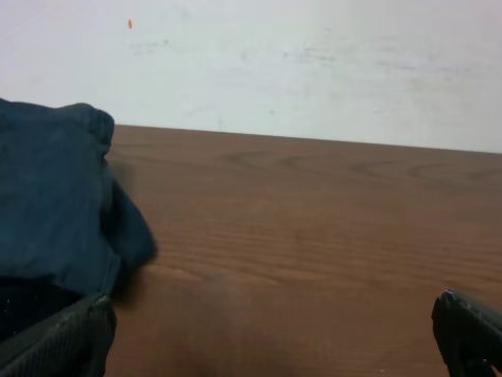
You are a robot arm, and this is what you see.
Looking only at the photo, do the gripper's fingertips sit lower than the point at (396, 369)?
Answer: No.
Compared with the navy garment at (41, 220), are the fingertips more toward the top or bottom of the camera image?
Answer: Bottom.
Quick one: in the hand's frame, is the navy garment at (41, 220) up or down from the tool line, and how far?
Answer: 4.1 cm down.
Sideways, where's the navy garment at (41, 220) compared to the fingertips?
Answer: 15.0 cm left.
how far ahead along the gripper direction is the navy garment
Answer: 11.5 cm.
